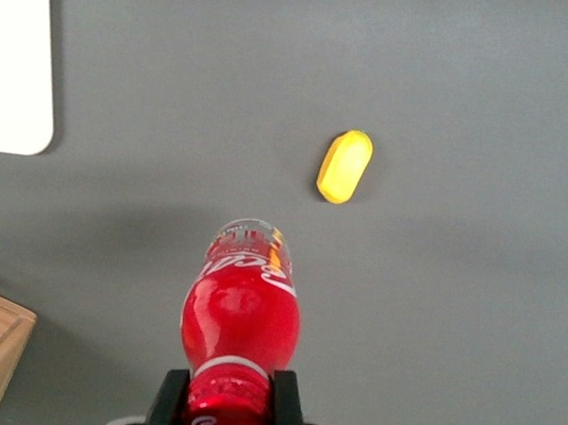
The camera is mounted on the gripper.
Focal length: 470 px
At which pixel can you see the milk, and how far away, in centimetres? I'd need a view that shows the milk, and this one doesn't.
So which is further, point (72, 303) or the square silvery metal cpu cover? No square silvery metal cpu cover in view, so I can't say.
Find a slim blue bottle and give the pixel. This image doesn't seem to have a slim blue bottle in it.
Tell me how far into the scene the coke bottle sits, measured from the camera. Around 16.9 cm.
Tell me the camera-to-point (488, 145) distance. Around 55.3 cm.
